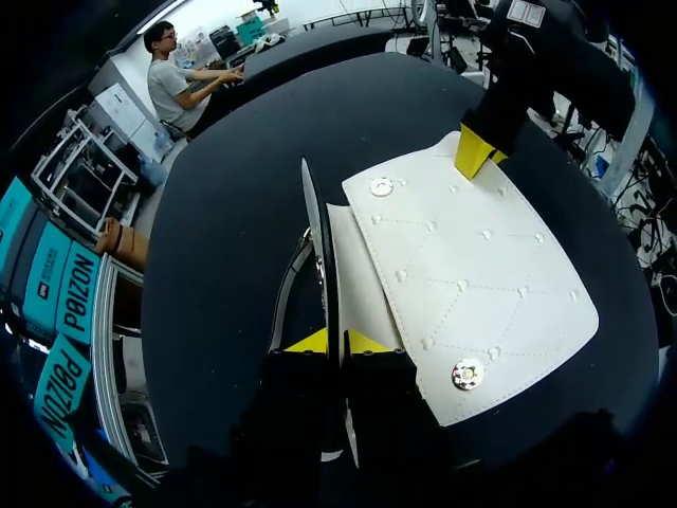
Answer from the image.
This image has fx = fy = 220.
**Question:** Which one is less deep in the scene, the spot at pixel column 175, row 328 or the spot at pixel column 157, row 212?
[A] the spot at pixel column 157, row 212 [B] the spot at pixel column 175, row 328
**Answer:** [B] the spot at pixel column 175, row 328

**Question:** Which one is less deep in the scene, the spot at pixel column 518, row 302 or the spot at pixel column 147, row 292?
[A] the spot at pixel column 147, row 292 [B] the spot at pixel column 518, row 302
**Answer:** [B] the spot at pixel column 518, row 302

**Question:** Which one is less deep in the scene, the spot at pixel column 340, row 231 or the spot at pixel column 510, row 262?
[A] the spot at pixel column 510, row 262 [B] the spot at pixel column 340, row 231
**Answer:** [A] the spot at pixel column 510, row 262

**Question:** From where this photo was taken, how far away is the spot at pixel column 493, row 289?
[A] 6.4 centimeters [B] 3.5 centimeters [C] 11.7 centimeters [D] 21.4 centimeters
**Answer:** [C] 11.7 centimeters

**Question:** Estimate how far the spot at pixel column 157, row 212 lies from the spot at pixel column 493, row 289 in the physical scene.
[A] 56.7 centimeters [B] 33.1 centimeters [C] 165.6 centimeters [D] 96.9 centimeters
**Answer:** [A] 56.7 centimeters

